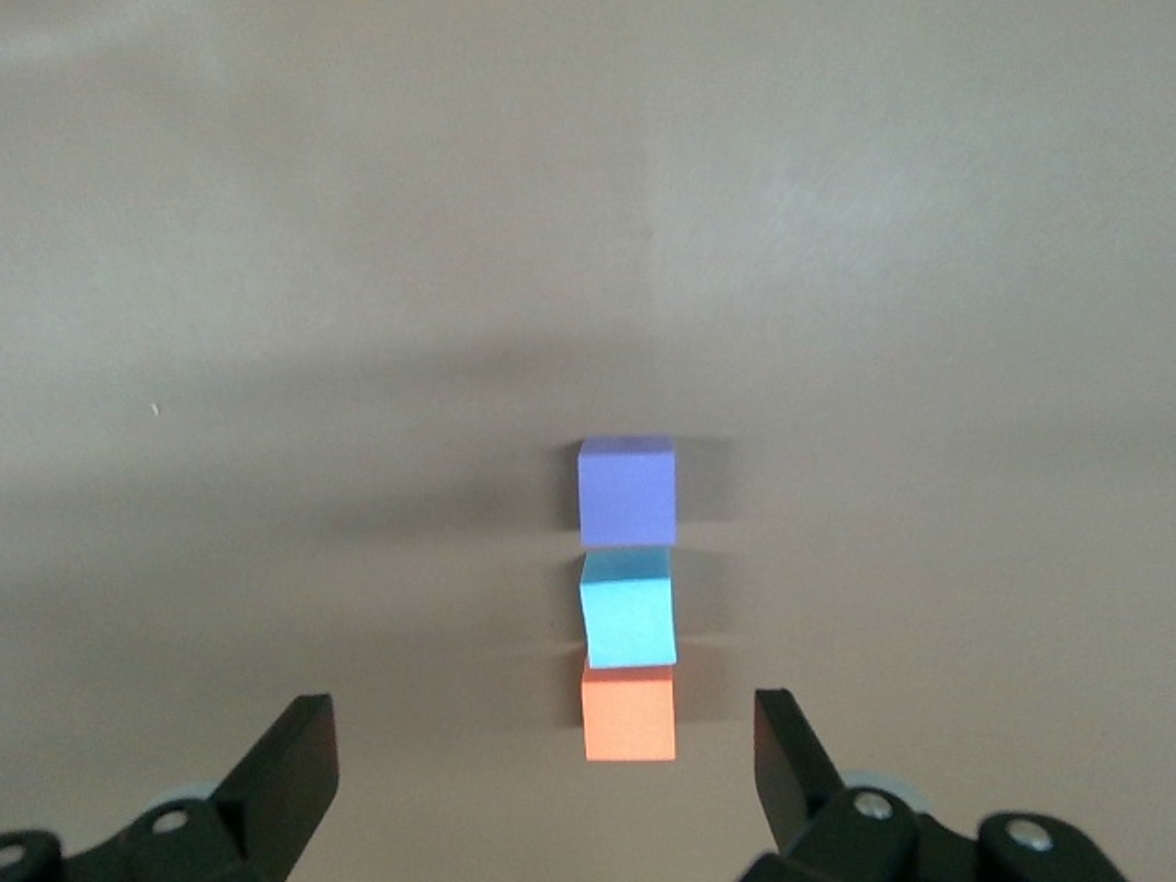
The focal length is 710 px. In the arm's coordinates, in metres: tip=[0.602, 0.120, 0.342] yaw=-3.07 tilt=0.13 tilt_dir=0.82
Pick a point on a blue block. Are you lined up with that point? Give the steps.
Blue block: at (627, 592)
Spot straight below the gripper: (620, 428)
Offset right in the image ≈ 0.007 m
Offset up in the image ≈ -0.100 m
Image right, in the arm's axes = (cos(yaw), sin(yaw)) = (cos(-3.07), sin(-3.07)) = (-0.997, -0.072)
Image up, in the arm's axes = (-sin(yaw), cos(yaw)) = (0.072, -0.997)
Move = offset right × image right + offset up × image up = 0.007 × (-0.997, -0.072) + (-0.100) × (0.072, -0.997) = (-0.014, 0.099) m
Goal = tip + move = (0.602, 0.120) + (-0.014, 0.099) = (0.588, 0.219) m
Distance to move = √((-0.014)² + 0.099²) = 0.100 m
Lined up (within 0.02 m)? 0.100 ≥ 0.02, so no
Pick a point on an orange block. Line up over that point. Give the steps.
Orange block: at (627, 699)
Spot straight below the gripper: (620, 428)
Offset right in the image ≈ 0.008 m
Offset up in the image ≈ -0.175 m
Image right, in the arm's axes = (cos(yaw), sin(yaw)) = (cos(-3.07), sin(-3.07)) = (-0.997, -0.072)
Image up, in the arm's axes = (-sin(yaw), cos(yaw)) = (0.072, -0.997)
Move = offset right × image right + offset up × image up = 0.008 × (-0.997, -0.072) + (-0.175) × (0.072, -0.997) = (-0.021, 0.174) m
Goal = tip + move = (0.602, 0.120) + (-0.021, 0.174) = (0.581, 0.294) m
Distance to move = √((-0.021)² + 0.174²) = 0.175 m
Already lined up (within 0.02 m)? 0.175 ≥ 0.02, so no
